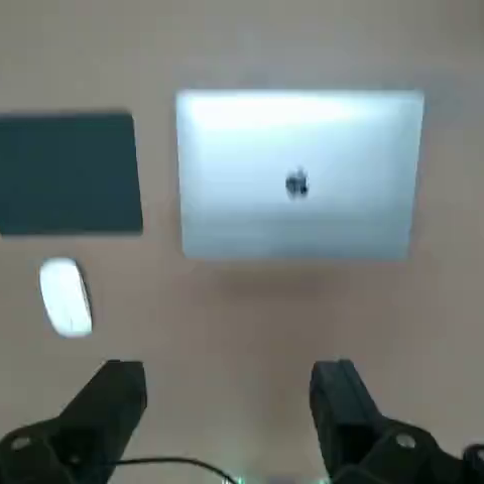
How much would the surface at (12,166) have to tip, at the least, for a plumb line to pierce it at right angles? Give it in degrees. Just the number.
1
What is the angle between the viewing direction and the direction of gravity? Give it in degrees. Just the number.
15
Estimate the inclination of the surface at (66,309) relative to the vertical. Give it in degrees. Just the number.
85
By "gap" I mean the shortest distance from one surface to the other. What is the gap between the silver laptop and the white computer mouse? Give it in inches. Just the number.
6
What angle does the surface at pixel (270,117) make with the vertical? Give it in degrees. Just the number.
89
